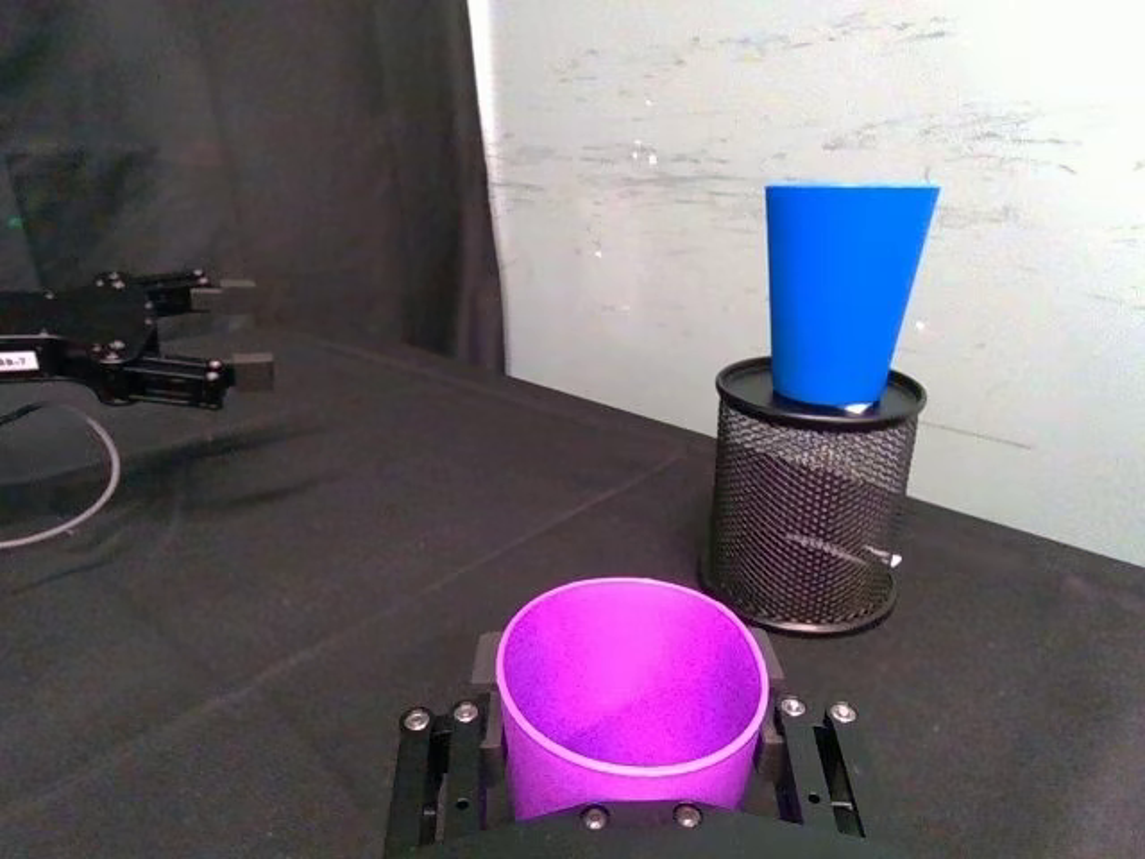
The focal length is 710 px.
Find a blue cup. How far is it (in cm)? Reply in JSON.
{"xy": [841, 296], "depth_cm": 25.9}
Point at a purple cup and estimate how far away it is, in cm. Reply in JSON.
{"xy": [630, 707], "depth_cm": 16.8}
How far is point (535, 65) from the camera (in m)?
0.908
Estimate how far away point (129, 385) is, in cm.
33.2
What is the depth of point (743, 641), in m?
0.149
